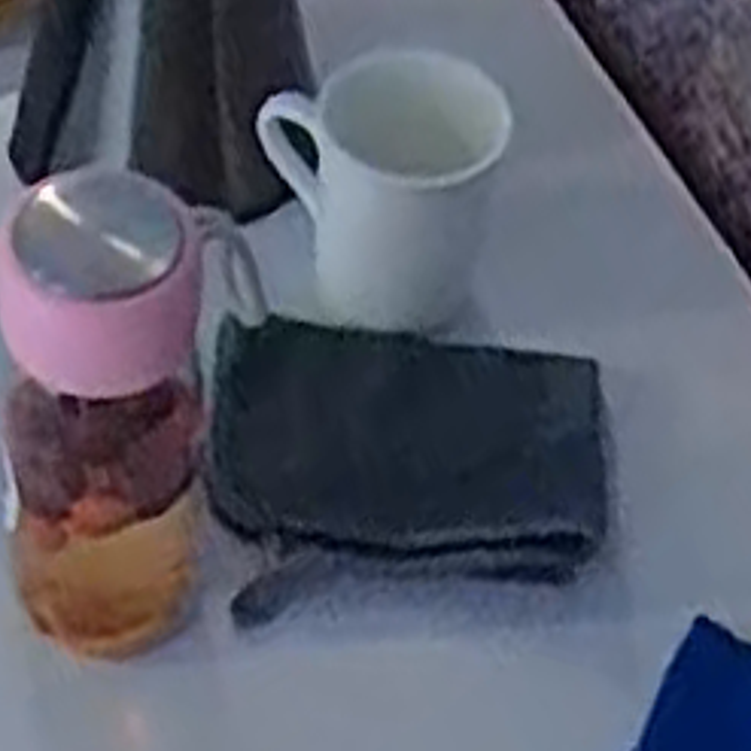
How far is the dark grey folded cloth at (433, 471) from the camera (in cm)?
73.4
